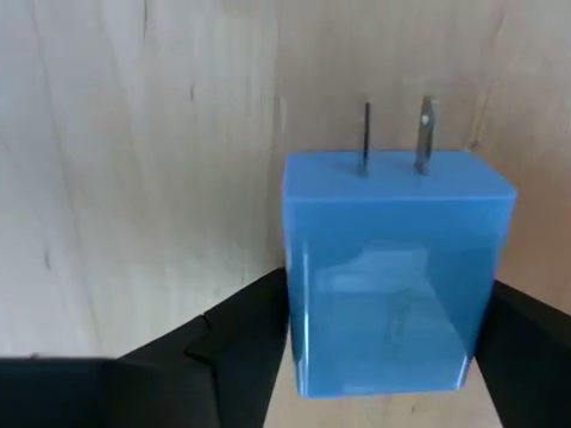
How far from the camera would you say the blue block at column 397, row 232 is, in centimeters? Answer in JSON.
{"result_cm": 7.7}
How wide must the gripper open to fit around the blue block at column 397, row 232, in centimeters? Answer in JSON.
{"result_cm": 4.4}
